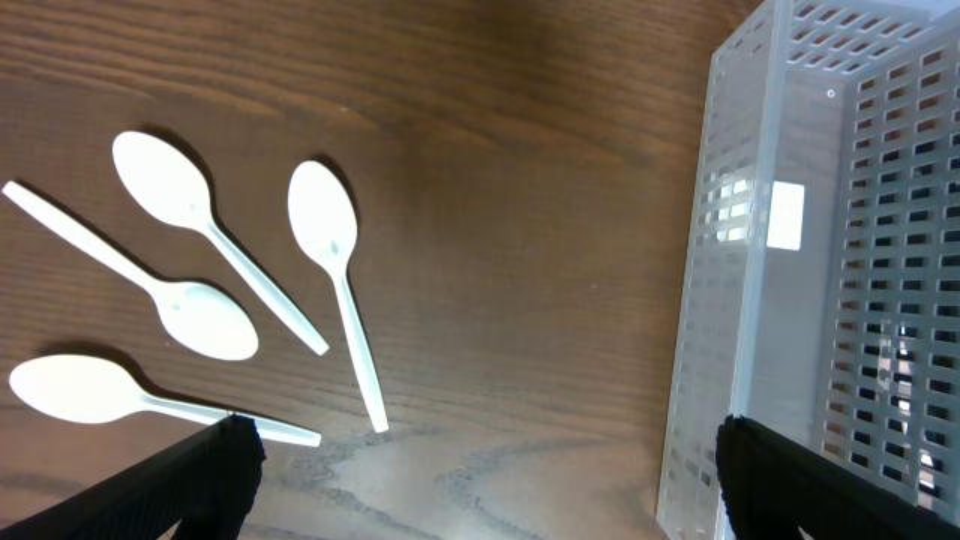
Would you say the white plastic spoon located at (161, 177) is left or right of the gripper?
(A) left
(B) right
A
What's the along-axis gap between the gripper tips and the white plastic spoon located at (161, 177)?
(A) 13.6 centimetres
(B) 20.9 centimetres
B
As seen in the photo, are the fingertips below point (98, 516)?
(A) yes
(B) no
B
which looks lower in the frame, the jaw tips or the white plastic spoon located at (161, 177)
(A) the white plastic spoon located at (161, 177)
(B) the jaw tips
B
